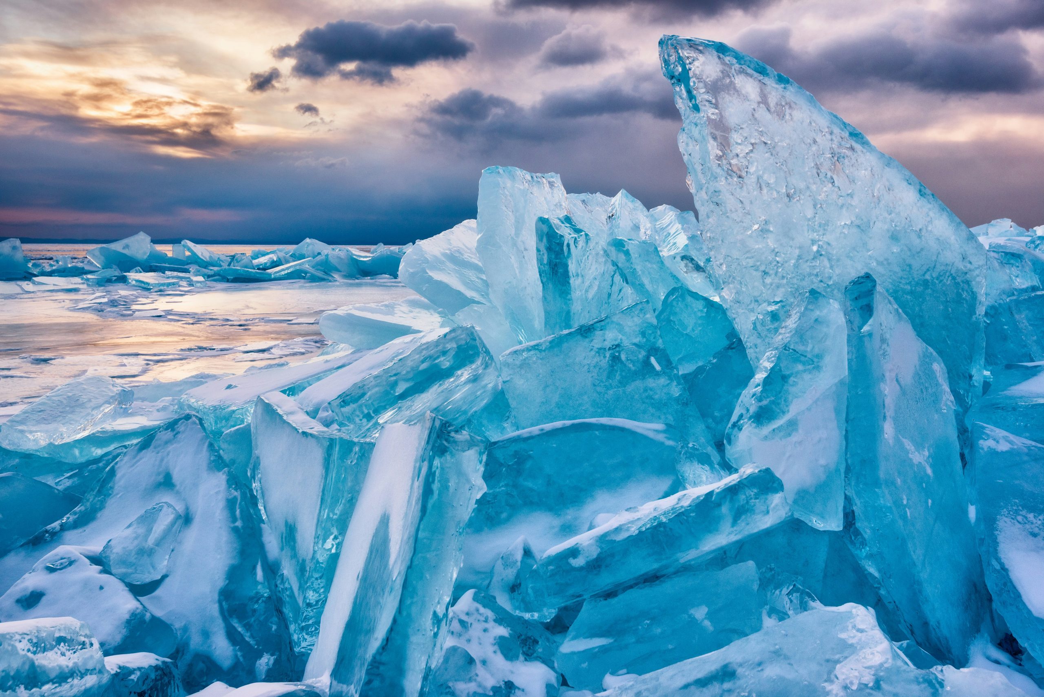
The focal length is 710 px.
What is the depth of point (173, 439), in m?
2.42
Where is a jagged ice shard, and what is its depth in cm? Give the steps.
Pixel: (813, 209)
Edge pixels: (660, 55), (979, 353)
Size in the image = √((979 - 660)² + (353 - 55)²) = 437 px
Actual size ≈ 145.0 cm
Distance = focal length × actual size / size in the image = 710 × 145.0 / 437 = 235.6 cm
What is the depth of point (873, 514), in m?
1.74
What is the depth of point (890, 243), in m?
2.33
